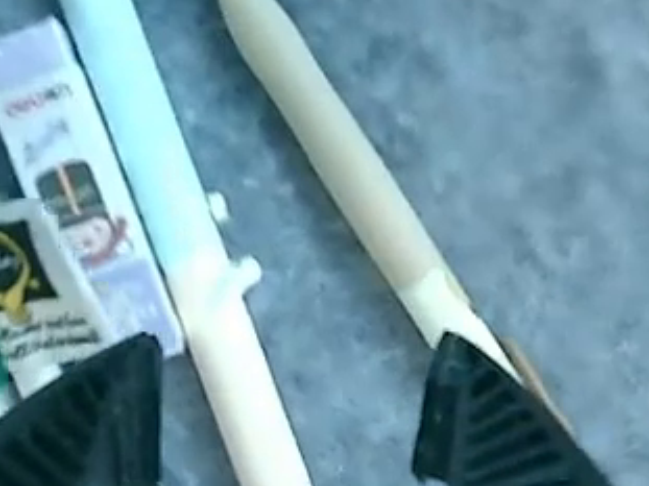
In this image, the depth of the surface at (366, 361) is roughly 177 millimetres.
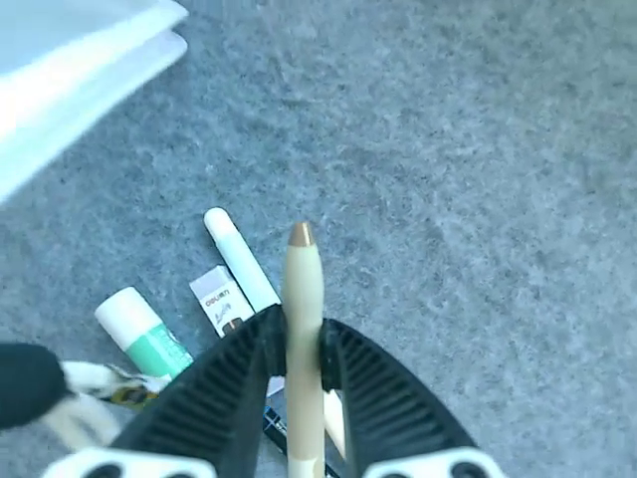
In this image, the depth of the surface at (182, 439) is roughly 81 millimetres.
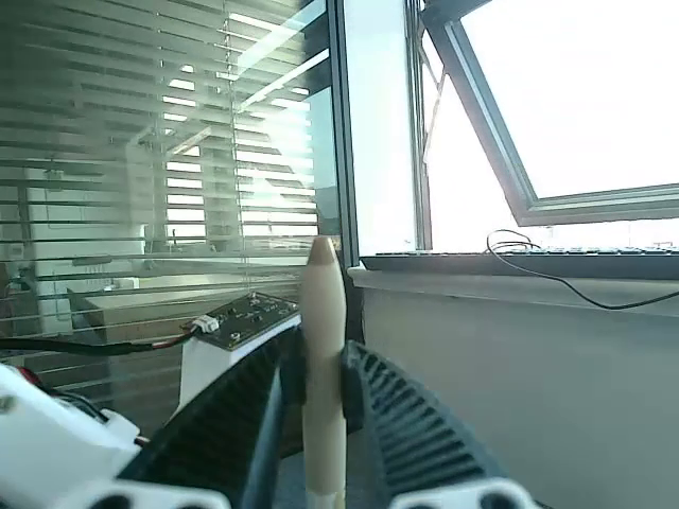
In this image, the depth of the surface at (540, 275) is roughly 489 millimetres.
